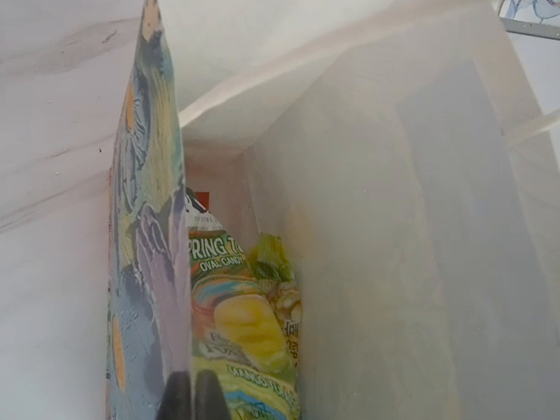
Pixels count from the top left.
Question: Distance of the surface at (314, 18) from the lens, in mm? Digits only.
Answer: 183

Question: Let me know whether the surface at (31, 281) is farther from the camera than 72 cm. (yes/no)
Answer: No.

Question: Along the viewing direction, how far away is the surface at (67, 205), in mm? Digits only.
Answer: 318

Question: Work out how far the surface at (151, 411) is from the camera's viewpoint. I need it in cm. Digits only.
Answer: 12.0

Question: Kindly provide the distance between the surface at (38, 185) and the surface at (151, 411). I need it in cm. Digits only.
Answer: 26.2

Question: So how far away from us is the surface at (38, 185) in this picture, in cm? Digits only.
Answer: 31.0

